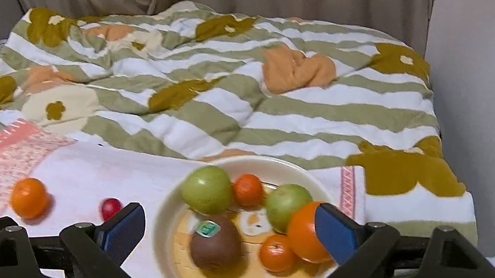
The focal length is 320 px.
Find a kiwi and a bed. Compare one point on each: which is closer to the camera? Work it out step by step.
Kiwi: pixel (215, 248), depth ≈ 28.9 cm
Bed: pixel (266, 109), depth ≈ 83.4 cm
Comparison: 28.9 < 83.4
Closer to the camera: kiwi
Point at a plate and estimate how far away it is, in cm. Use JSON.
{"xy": [292, 168], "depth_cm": 36.7}
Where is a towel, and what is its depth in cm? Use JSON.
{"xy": [120, 177], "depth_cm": 42.7}
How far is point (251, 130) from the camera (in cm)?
77.2
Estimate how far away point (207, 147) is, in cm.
71.6
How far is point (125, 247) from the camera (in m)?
0.10
